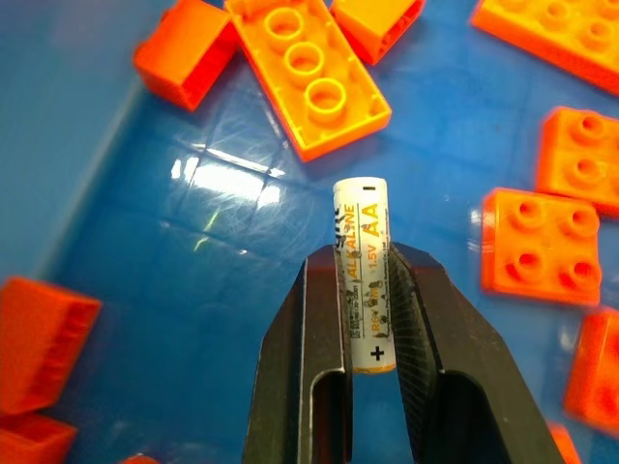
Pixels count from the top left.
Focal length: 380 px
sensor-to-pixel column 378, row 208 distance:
97 mm
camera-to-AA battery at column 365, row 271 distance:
95 mm
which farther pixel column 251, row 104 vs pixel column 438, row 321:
pixel column 251, row 104
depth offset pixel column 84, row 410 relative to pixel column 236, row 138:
-25 mm
